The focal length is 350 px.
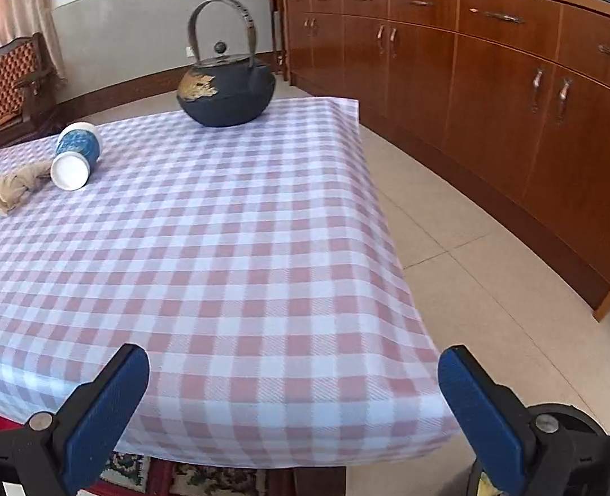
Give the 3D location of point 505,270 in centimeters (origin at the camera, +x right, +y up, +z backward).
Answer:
(56.7, -6.5, -86.1)

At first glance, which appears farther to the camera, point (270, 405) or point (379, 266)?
point (379, 266)

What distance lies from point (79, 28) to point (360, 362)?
9.627 ft

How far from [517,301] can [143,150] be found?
35.25 inches

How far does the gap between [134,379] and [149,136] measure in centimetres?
47.8

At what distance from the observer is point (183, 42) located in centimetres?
225.0

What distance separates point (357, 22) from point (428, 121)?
628 mm

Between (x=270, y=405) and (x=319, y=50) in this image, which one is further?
(x=319, y=50)

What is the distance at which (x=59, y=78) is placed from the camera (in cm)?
190.6

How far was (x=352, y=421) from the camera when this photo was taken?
16.7 centimetres

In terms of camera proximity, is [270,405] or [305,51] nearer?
[270,405]

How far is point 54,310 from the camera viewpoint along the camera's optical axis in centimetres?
21.7

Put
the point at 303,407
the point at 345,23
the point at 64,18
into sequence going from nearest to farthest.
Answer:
the point at 303,407 < the point at 345,23 < the point at 64,18

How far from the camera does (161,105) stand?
217.6 cm

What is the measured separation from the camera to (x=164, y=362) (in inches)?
7.32

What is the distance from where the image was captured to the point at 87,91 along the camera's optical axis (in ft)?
7.043

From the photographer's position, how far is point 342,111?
53.8 centimetres

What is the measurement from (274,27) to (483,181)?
2.164 meters

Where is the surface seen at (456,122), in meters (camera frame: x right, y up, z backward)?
(0.521, 0.427, -1.057)

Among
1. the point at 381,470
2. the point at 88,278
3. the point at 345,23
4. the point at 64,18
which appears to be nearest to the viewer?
the point at 88,278

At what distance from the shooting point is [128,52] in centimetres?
211.2

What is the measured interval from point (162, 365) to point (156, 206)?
185 mm

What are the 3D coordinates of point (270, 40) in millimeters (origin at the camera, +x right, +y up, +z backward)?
(-269, 1705, -2485)
